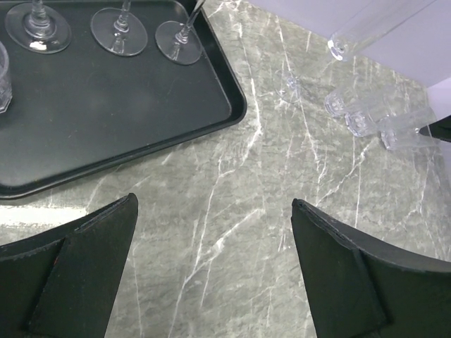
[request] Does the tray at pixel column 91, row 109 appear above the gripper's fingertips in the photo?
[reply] yes
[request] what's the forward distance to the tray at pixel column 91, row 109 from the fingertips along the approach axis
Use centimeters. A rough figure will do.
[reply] ~18 cm
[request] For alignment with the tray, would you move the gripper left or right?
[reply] left
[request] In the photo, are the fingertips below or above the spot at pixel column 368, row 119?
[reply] below
